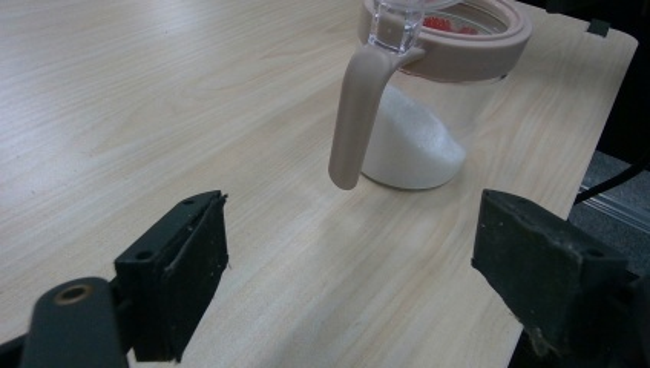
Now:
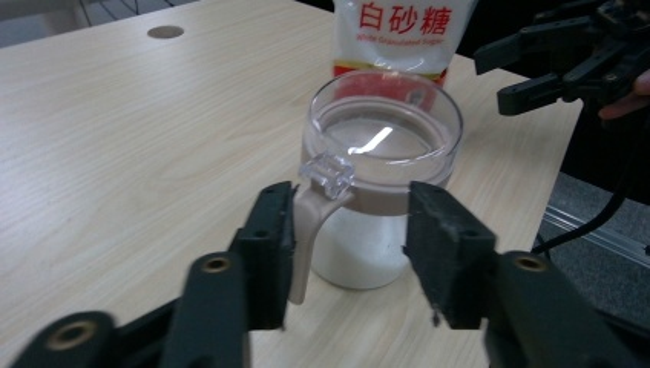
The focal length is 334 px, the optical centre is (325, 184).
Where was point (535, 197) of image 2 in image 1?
[590, 121]
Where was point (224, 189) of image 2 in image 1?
[262, 99]
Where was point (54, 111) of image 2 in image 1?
[86, 27]
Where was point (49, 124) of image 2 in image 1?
[82, 39]
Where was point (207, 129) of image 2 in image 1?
[242, 49]
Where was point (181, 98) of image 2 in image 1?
[213, 22]
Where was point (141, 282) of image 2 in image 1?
[182, 174]
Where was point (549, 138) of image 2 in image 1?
[603, 71]
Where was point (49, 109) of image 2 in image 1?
[81, 26]
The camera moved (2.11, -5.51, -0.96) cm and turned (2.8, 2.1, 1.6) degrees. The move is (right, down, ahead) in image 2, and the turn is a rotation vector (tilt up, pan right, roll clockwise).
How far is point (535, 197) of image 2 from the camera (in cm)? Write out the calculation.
Same point in image 1: (590, 121)
Lens distortion: small
Corrected for the turn = (590, 121) rotated by (-2.8, -2.1, -1.6) degrees = (567, 132)
Shift in y = 132 - 197 = -65 px
Pixels from centre = 132 - 184 = -52 px
Depth = (focal length · move down - pixels from centre · move ahead) / shift = (334 · (-5.51) - (-52) · (-0.96)) / (-65) = (-1840.34 - 49.92) / (-65) = -1890.26 / (-65) = 29.1 cm
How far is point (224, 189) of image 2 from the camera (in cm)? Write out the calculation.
Same point in image 1: (262, 99)
Lens distortion: small
Corrected for the turn = (262, 99) rotated by (-2.8, -2.1, -1.6) degrees = (248, 118)
Shift in y = 118 - 189 = -71 px
Pixels from centre = 118 - 184 = -66 px
Depth = (focal length · move down - pixels from centre · move ahead) / shift = (334 · (-5.51) - (-66) · (-0.96)) / (-71) = (-1840.34 - 63.36) / (-71) = -1903.7 / (-71) = 26.8 cm
